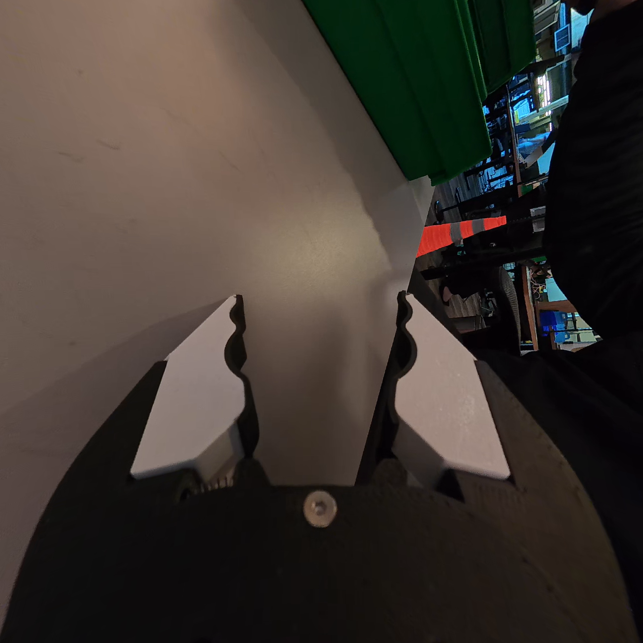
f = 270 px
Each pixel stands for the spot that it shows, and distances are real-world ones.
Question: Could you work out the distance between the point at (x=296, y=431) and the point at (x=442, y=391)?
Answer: ~12.1cm.

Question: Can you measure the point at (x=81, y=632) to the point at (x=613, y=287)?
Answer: ~53.8cm.

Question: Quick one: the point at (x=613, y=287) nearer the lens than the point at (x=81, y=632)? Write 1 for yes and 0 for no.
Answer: 0

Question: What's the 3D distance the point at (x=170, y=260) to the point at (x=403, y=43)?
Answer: ~28.9cm.

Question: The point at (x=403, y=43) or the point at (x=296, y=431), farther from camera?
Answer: The point at (x=403, y=43).

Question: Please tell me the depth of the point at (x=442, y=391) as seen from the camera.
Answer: ~7.7cm.

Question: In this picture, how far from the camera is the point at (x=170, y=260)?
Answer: ~12.6cm.

